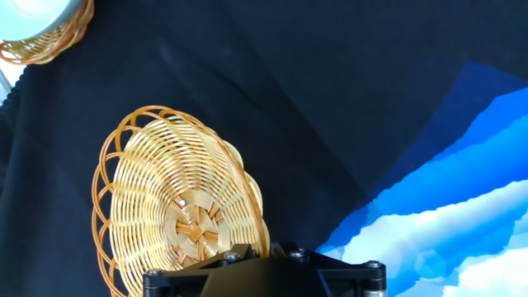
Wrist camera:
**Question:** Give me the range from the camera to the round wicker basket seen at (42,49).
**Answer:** 36.0 cm

